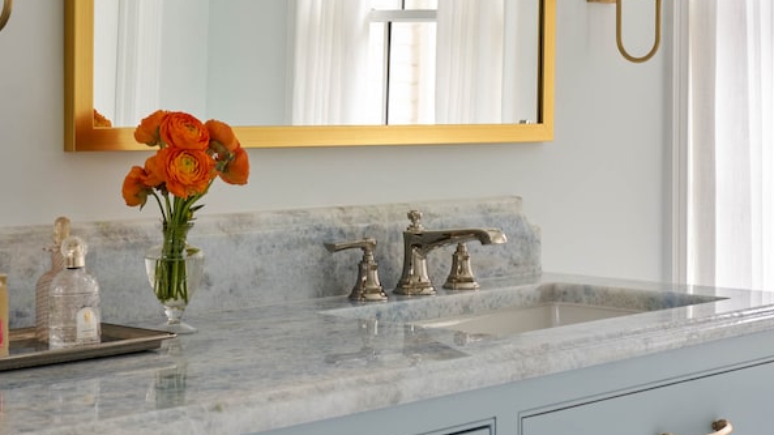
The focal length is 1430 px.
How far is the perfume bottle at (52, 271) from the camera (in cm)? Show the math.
Edges: (65, 216), (37, 338)
True span ≈ 14.4 cm
Apparent span = √((65 − 37)² + (338 − 216)²) = 125 px
Distance from the camera = focal length × true span / apparent span = 1430 × 14.4 / 125 = 164.7 cm
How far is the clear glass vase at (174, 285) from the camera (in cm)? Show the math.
Edges: (187, 247), (186, 333)
True span ≈ 10.8 cm
Apparent span = √((187 − 186)² + (333 − 247)²) = 86 px
Distance from the camera = focal length × true span / apparent span = 1430 × 10.8 / 86 = 179.6 cm
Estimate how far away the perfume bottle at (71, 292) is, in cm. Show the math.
Edges: (74, 236), (74, 348)
True span ≈ 12.7 cm
Apparent span = 348 − 236 = 112 px
Distance from the camera = focal length × true span / apparent span = 1430 × 12.7 / 112 = 162.2 cm
